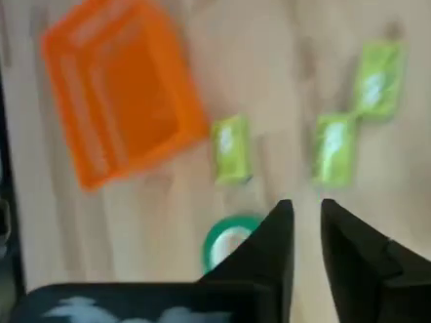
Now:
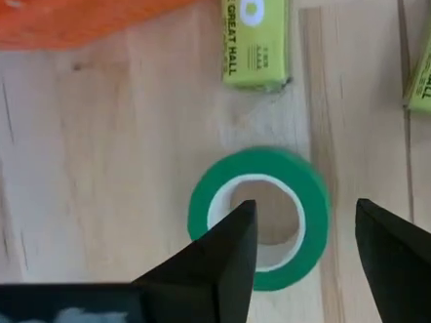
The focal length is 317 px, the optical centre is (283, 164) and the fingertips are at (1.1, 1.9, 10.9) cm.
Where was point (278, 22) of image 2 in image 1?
[239, 148]
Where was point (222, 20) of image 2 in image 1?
[215, 149]
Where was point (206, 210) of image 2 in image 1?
[210, 249]
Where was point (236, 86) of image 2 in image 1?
[224, 182]
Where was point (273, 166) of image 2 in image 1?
[244, 221]
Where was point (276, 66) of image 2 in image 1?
[240, 170]
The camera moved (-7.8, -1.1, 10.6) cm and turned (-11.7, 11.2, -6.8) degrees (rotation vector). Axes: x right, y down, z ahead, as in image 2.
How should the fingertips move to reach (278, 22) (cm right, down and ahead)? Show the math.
Same point in image 1: (239, 148)
Lens distortion: small
Corrected for the turn = (239, 148) rotated by (11.7, -11.2, 6.8) degrees = (177, 69)
Disparity in x = 177 - 278 = -101 px
Pixels from centre = 177 - 283 = -106 px
Depth = (focal length * move right - pixels from centre * move ahead) / disparity = (317 * (-7.8) - (-106) * 10.6) / (-101) = (-2472.6 - (-1123.6)) / (-101) = -1349 / (-101) = 13.4 cm
Right of the camera = (x - centre x) * depth / focal length = (278 - 283) * 13.4 / 317 = -0.2 cm
Down from the camera = (y - centre y) * depth / focal length = (22 - 164) * 13.4 / 317 = -6.0 cm
Offset = (right, down, depth) - fingertips = (-0.2, -6.0, 13.4) - (1.1, 1.9, 10.9) = (-1.3, -7.9, 2.5) cm
Between the fingers? no
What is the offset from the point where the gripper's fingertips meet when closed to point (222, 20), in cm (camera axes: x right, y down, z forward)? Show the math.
Same point in image 1: (215, 149)
Lens distortion: small
Corrected for the turn = (215, 149) rotated by (11.7, -11.2, 6.8) degrees = (149, 66)
Disparity in x = 149 - 222 = -73 px
Pixels from centre = 149 - 283 = -134 px
Depth = (focal length * move right - pixels from centre * move ahead) / disparity = (317 * (-7.8) - (-134) * 10.6) / (-73) = (-2472.6 - (-1420.4)) / (-73) = -1052.2 / (-73) = 14.4 cm
Right of the camera = (x - centre x) * depth / focal length = (222 - 283) * 14.4 / 317 = -2.8 cm
Down from the camera = (y - centre y) * depth / focal length = (20 - 164) * 14.4 / 317 = -6.5 cm
Offset = (right, down, depth) - fingertips = (-2.8, -6.5, 14.4) - (1.1, 1.9, 10.9) = (-3.9, -8.4, 3.5) cm
Between the fingers? no
